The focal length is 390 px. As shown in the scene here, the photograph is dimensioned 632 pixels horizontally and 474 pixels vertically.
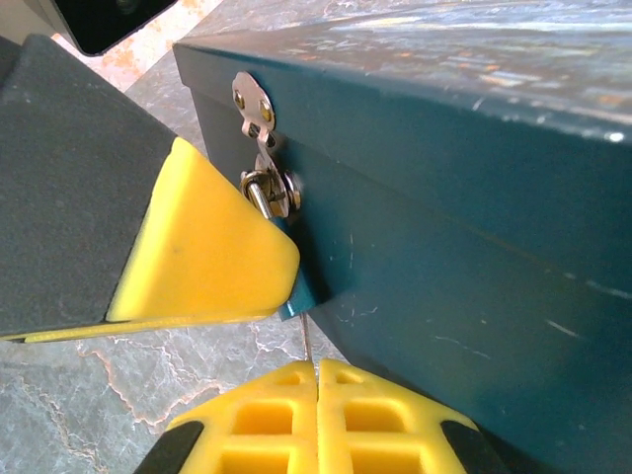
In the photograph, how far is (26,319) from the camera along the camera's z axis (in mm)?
60

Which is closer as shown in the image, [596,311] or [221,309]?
[596,311]

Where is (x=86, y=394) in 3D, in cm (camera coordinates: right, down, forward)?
(-15.5, 10.7, 25.4)

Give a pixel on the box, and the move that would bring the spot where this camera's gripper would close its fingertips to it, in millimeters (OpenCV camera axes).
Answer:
(474, 247), offset (21, -33, -40)

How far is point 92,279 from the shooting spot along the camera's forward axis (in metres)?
0.064

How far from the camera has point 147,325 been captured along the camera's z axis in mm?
69

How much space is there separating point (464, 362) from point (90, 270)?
0.065 meters

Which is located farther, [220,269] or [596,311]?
[220,269]

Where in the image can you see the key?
[308, 341]

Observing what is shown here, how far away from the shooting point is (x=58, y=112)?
68mm

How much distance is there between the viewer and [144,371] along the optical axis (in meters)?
0.242

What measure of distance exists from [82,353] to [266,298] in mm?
263

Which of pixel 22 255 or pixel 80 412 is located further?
pixel 80 412

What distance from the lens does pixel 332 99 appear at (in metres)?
0.062

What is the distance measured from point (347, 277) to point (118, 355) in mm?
238

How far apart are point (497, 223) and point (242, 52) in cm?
6.9

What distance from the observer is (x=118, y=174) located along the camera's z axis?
69 millimetres

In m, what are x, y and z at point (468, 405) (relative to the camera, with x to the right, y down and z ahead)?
(0.027, 0.031, 0.068)

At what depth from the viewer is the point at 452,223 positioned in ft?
0.182
